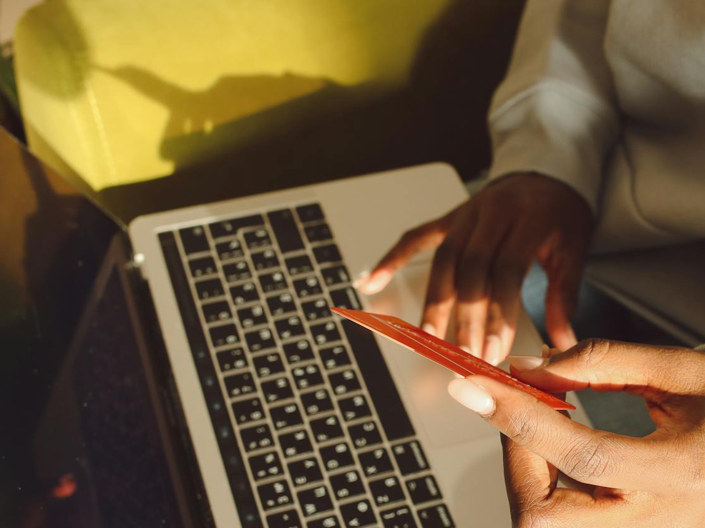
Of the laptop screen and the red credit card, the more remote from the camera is the laptop screen.
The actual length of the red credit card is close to 4 inches.
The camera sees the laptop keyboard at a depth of 24 inches.
